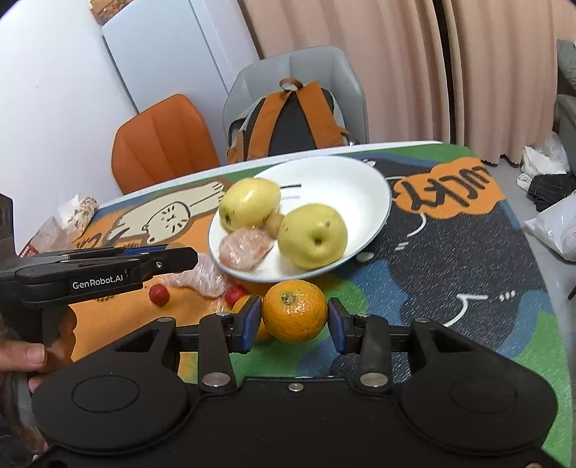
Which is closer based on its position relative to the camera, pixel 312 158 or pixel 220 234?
pixel 220 234

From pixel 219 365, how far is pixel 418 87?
5.162ft

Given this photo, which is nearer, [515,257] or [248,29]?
[515,257]

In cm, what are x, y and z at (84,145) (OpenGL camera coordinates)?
(-87.9, 38.1, -80.7)

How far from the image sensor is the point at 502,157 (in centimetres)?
140.4

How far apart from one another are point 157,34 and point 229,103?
0.551 meters

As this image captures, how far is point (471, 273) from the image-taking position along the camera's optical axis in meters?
0.210

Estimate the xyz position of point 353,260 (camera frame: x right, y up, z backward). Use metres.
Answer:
(0.057, -0.023, -0.265)

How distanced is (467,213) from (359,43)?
1.280 metres

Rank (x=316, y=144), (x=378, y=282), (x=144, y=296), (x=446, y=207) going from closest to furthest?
(x=378, y=282)
(x=446, y=207)
(x=144, y=296)
(x=316, y=144)

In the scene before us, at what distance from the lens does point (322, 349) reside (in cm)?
20.8

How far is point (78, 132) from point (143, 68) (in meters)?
0.408

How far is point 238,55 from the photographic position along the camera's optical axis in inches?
38.31

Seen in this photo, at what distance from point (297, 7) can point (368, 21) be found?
0.371m

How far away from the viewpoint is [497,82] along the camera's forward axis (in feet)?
3.243

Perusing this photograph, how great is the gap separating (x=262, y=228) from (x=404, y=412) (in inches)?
10.82

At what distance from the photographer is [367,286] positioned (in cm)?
23.9

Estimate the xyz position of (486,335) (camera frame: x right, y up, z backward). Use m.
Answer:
(0.154, -0.079, -0.166)

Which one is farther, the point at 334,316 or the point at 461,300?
the point at 461,300

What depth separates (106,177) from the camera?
92.6 cm

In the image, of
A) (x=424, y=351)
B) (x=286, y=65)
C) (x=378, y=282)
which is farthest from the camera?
(x=286, y=65)

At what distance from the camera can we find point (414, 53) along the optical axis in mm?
1051

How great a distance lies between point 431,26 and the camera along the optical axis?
0.894 metres
